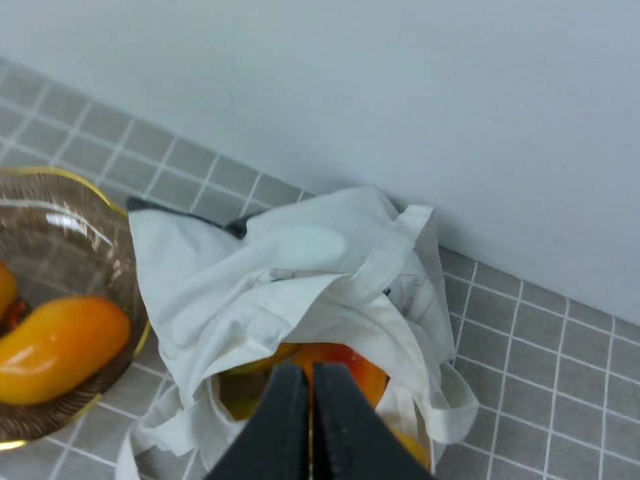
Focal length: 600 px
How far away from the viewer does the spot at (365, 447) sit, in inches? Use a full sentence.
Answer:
The spot at (365, 447) lies at roughly 3.3 inches from the camera.
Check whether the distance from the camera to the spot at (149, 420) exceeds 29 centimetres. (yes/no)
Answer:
Yes.
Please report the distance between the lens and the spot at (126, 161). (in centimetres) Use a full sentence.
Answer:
The estimated depth of the spot at (126, 161) from the camera is 59.1 centimetres.
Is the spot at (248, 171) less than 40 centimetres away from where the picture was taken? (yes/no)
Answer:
No.
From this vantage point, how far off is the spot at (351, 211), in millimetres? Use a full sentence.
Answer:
The distance between the lens and the spot at (351, 211) is 514 millimetres.
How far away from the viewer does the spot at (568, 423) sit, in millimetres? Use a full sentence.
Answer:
From where the picture was taken, the spot at (568, 423) is about 574 millimetres away.
